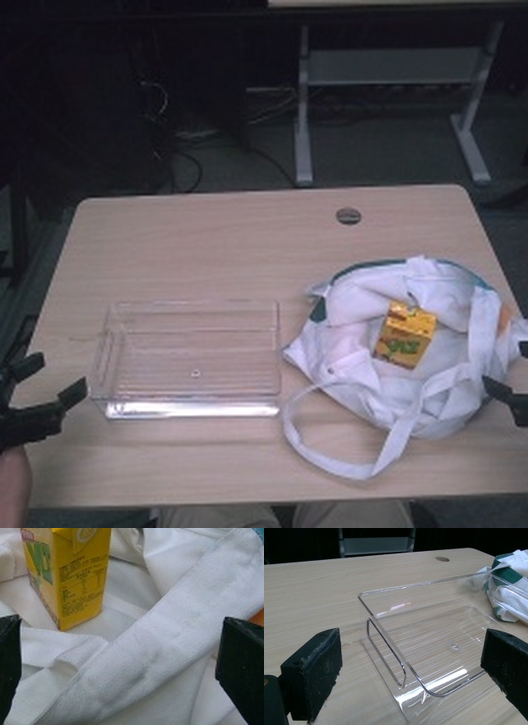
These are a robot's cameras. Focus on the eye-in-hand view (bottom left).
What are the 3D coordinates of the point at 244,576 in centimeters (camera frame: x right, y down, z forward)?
(6.6, -3.1, 18.5)

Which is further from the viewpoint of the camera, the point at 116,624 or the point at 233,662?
the point at 116,624

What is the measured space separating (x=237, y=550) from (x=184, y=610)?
0.167 feet

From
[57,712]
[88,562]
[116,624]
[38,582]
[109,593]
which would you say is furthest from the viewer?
[109,593]

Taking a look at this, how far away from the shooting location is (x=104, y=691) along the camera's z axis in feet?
0.499

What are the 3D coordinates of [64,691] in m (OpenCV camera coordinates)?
(-0.034, 0.033, 0.145)

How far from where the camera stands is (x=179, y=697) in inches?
6.99

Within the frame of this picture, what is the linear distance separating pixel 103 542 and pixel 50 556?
0.036 meters

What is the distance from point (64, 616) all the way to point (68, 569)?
51 millimetres

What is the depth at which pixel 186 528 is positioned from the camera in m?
0.272

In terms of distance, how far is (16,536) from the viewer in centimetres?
25.8

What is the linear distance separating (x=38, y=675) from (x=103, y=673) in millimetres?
39

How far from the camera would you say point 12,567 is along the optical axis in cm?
24.5

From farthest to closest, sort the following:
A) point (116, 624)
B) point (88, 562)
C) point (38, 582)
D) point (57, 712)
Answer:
point (116, 624)
point (38, 582)
point (88, 562)
point (57, 712)

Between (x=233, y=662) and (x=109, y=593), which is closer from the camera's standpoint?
(x=233, y=662)

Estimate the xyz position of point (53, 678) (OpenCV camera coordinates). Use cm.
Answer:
(-4.4, 2.9, 16.0)

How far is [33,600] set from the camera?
0.840 feet

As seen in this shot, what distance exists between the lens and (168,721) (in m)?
0.176

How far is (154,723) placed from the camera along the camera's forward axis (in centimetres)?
17.4

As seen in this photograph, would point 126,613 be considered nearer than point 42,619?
No

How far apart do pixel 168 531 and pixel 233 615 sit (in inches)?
4.97

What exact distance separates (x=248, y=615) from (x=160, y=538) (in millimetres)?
118

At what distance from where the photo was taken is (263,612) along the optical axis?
211 mm
